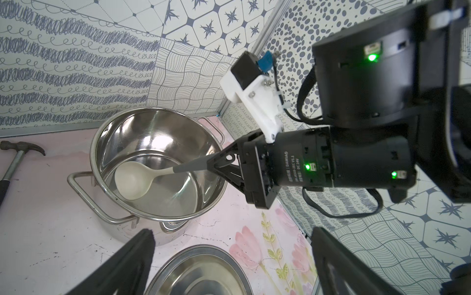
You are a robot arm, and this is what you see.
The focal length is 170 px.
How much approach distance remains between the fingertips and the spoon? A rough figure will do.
About 0.23 m
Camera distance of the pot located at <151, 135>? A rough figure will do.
About 0.45 m
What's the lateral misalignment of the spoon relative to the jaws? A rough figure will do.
0.21 m left
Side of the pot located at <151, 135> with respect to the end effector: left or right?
Left
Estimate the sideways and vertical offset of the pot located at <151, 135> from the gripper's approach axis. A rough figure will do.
0.22 m left, then 0.10 m down
